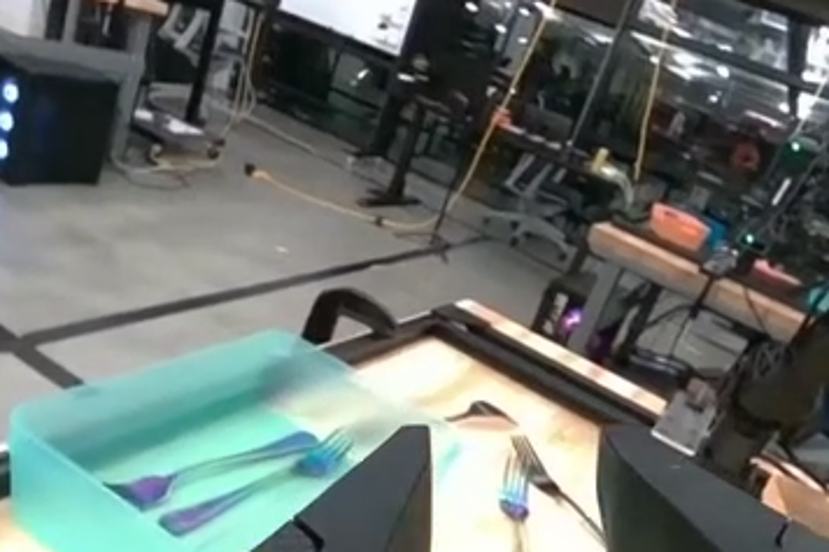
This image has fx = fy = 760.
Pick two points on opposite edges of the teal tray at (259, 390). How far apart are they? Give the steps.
Physical size ~ 26.4 cm
Opposite edges: (25, 526), (408, 408)
Size in the image = sqrt((408 - 25)**2 + (526 - 408)**2) = 401 px
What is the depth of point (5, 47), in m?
2.926
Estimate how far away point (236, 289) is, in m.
2.798
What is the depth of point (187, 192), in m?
3.644
